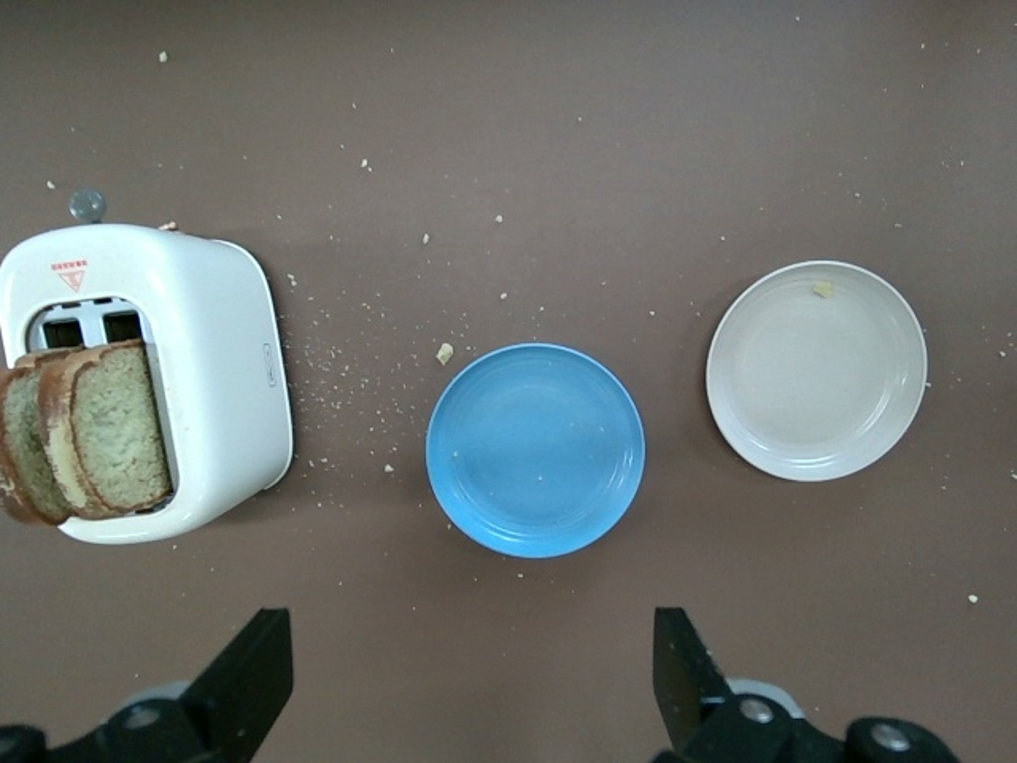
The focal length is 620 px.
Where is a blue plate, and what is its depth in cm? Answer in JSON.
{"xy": [534, 433], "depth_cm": 57.1}
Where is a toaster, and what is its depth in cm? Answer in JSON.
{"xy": [86, 285], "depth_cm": 40.7}
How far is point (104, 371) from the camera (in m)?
0.38
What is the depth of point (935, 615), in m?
0.59
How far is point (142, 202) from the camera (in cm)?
55.7
